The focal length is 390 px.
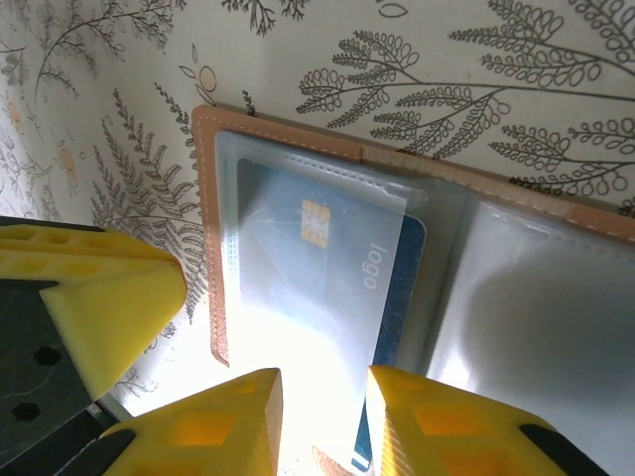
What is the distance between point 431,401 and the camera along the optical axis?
72 mm

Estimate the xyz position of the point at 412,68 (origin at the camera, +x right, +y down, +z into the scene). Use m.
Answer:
(0.019, -0.035, 0.080)

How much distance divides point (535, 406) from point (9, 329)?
12.6 centimetres

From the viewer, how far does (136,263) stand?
0.12m

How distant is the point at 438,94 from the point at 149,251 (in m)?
0.10

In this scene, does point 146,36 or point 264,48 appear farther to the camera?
point 146,36

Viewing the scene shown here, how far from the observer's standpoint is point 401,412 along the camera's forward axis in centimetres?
6.8

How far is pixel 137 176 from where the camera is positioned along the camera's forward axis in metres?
0.16

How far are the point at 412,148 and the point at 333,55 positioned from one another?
28 mm

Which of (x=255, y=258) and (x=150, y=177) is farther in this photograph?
(x=150, y=177)

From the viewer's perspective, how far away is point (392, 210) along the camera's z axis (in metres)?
0.09

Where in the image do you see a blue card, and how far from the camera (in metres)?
(327, 264), 0.102 metres

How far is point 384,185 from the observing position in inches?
3.38

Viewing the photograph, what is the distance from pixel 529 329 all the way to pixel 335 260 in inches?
1.83

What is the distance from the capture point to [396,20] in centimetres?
7.8

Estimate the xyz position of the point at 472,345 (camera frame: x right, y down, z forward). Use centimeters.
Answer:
(3.5, 2.5, 8.9)

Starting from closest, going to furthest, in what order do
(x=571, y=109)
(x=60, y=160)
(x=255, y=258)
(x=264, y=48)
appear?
(x=571, y=109)
(x=264, y=48)
(x=255, y=258)
(x=60, y=160)

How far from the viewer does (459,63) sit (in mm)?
74
